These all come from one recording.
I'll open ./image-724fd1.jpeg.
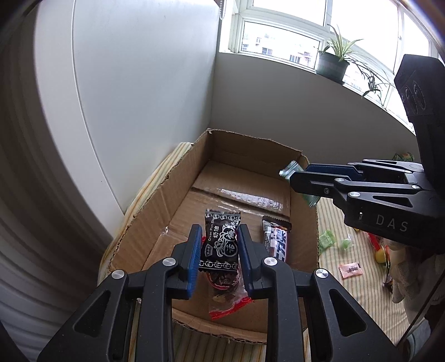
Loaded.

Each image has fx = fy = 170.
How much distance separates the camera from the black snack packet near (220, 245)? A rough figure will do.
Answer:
The black snack packet near (220, 245) sits 11 centimetres from the camera.
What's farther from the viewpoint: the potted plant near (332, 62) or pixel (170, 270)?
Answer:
As for the potted plant near (332, 62) and pixel (170, 270), the farther away is the potted plant near (332, 62).
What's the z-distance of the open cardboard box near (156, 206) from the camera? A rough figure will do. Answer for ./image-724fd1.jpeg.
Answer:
The camera sees the open cardboard box near (156, 206) at a depth of 17 centimetres.
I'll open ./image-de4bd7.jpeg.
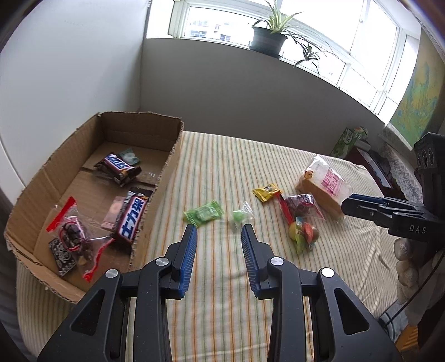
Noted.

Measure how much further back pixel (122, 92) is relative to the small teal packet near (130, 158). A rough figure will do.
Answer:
Pixel (122, 92) is more remote from the camera than the small teal packet near (130, 158) by 20 centimetres.
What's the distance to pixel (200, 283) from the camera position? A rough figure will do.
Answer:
The picture puts pixel (200, 283) at a depth of 15 centimetres.
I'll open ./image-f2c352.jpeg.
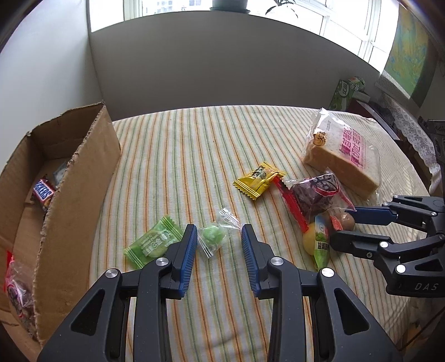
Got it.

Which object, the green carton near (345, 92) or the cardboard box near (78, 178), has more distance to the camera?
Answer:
Of the green carton near (345, 92) and the cardboard box near (78, 178), the one farther from the camera is the green carton.
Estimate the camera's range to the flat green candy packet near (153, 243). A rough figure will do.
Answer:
The picture puts the flat green candy packet near (153, 243) at a depth of 11 centimetres.
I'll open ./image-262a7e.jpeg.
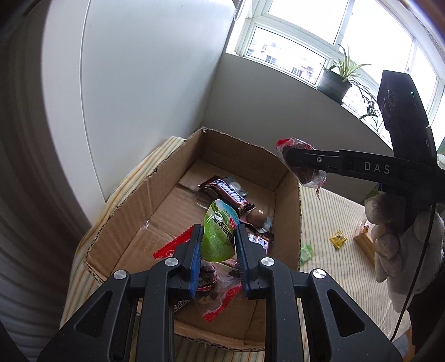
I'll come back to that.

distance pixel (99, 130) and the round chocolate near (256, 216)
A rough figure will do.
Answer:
distance from pixel (99, 130) to the round chocolate near (256, 216) is roughly 21 centimetres
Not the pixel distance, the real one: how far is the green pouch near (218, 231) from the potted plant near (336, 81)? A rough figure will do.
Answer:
The distance from the green pouch near (218, 231) to the potted plant near (336, 81) is 76 centimetres.
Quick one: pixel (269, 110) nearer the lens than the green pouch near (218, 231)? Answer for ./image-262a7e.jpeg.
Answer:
no
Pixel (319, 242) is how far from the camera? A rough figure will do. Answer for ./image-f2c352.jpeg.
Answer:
The estimated depth of pixel (319, 242) from the camera is 11 centimetres.
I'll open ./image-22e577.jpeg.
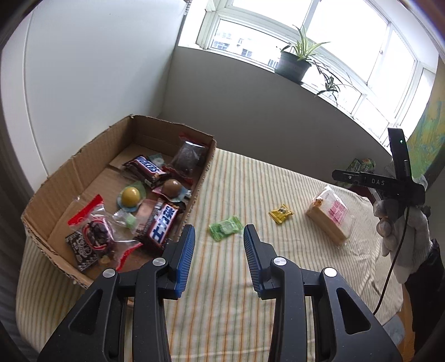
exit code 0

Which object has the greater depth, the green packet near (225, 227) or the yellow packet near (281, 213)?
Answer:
Of the green packet near (225, 227) and the yellow packet near (281, 213), the more remote from the camera is the yellow packet.
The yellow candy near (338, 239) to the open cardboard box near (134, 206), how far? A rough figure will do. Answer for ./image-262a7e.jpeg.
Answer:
A string stretched from the yellow candy near (338, 239) to the open cardboard box near (134, 206) would measure 32 centimetres.
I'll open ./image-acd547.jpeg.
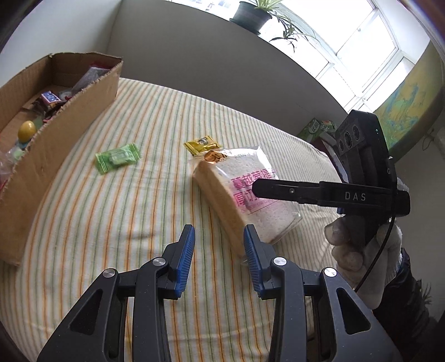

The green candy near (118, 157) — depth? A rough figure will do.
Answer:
In camera coordinates, the green candy near (118, 157) has a depth of 15 centimetres.
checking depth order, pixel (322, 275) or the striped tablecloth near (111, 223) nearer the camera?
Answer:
In the depth comparison of pixel (322, 275) and the striped tablecloth near (111, 223), the closer one is pixel (322, 275).
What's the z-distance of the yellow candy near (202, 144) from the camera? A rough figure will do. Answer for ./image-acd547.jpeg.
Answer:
The range from the camera to the yellow candy near (202, 144) is 21 centimetres.
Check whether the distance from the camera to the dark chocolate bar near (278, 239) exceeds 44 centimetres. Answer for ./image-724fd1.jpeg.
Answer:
no
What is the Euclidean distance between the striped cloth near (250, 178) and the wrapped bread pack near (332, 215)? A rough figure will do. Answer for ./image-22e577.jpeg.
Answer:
The real-world distance between the striped cloth near (250, 178) and the wrapped bread pack near (332, 215) is approximately 18 centimetres.
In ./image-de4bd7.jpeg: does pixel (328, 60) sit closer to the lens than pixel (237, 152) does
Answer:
no
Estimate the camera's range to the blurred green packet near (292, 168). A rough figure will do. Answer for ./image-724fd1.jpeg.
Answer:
The blurred green packet near (292, 168) sits 14 centimetres from the camera.
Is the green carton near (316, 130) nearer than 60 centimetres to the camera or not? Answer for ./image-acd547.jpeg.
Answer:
no
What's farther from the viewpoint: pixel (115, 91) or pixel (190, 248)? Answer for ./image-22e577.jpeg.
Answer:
Between pixel (115, 91) and pixel (190, 248), the greater distance from the camera belongs to pixel (115, 91).
